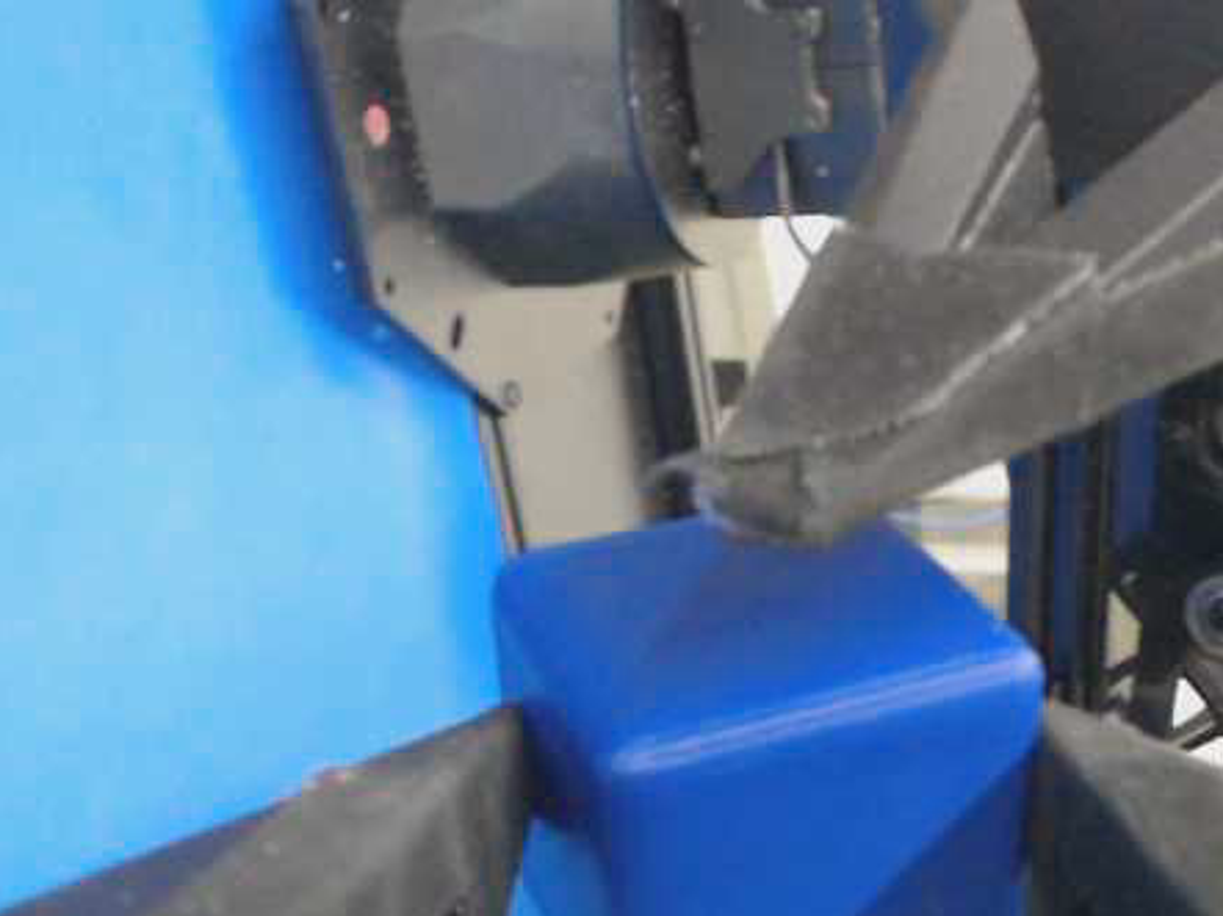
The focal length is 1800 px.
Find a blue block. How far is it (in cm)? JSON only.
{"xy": [784, 734], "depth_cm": 13.1}
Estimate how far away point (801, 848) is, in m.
0.137
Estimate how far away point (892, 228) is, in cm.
15.6
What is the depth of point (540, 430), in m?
0.641
